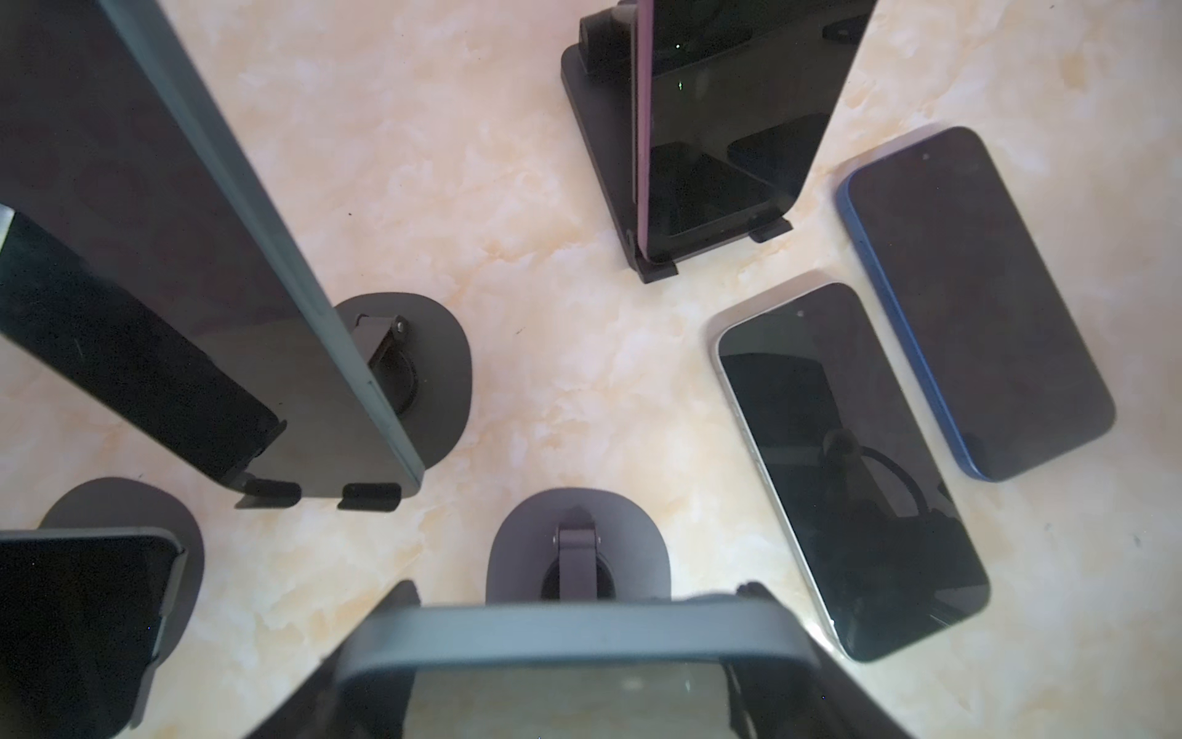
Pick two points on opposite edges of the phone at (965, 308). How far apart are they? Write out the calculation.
Actual size ≈ 7.4 cm
Endpoints: (900, 340), (1047, 269)
Size in the image = √((1047 - 900)² + (340 - 269)²) = 163 px
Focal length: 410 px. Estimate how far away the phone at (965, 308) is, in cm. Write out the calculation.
Distance from the camera = focal length · actual size / size in the image = 410 · 7.4 / 163 = 18.6 cm
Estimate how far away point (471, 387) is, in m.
0.196
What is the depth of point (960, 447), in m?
0.183
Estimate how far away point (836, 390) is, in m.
0.184
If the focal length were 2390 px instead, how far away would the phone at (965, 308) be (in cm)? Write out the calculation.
Distance from the camera = focal length · actual size / size in the image = 2390 · 7.4 / 163 = 108.5 cm
